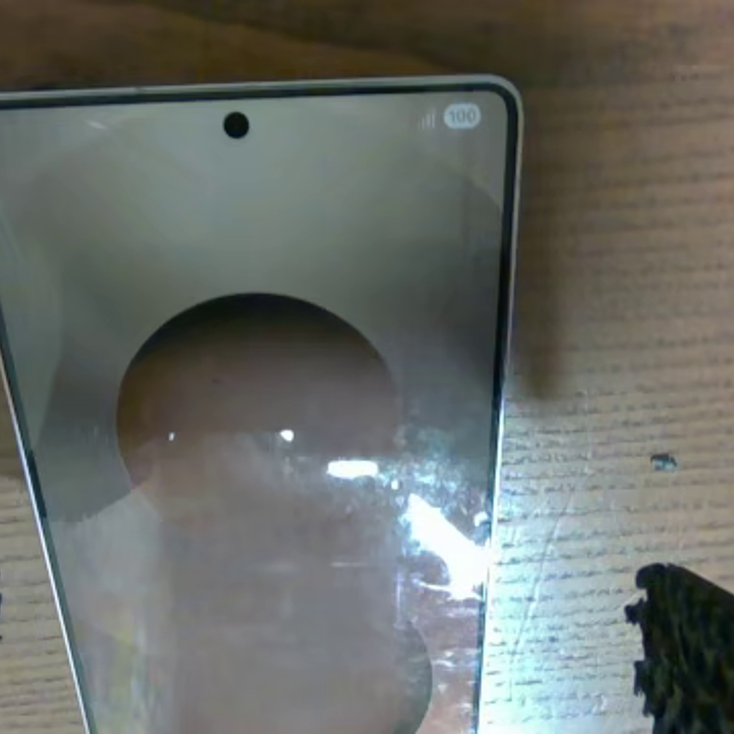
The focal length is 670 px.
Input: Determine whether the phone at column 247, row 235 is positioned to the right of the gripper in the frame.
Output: No.
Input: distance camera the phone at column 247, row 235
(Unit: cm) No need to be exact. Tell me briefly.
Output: Estimated at 10 cm.
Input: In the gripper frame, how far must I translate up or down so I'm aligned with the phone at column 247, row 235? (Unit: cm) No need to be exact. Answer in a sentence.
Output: Go 5 cm up.
